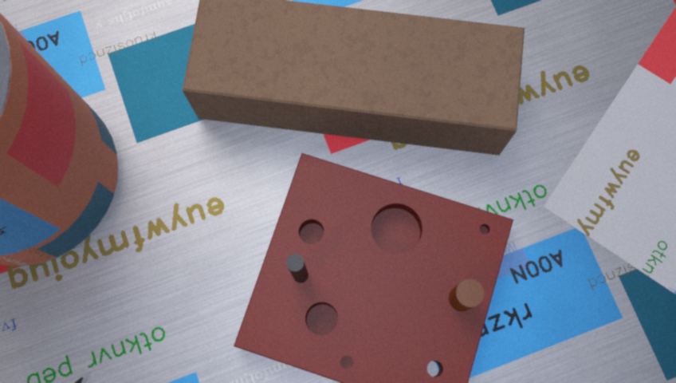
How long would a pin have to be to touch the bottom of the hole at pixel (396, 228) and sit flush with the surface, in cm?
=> 0.9 centimeters
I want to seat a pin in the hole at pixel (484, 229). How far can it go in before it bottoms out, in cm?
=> 0.4 centimeters
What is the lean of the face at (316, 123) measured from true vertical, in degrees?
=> 0 deg
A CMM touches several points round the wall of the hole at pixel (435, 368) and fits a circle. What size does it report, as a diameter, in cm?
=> 0.6 centimeters
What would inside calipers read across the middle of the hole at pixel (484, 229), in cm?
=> 0.4 centimeters
